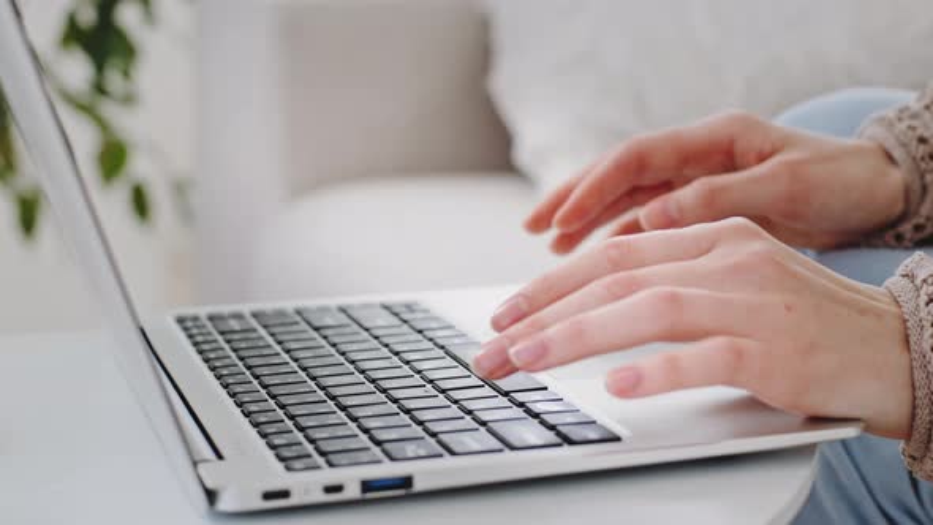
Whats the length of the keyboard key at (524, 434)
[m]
about 0.023m
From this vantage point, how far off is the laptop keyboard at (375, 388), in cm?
about 61.0cm
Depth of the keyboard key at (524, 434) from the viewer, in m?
about 0.557m
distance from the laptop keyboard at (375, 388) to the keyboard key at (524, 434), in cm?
about 7.2cm
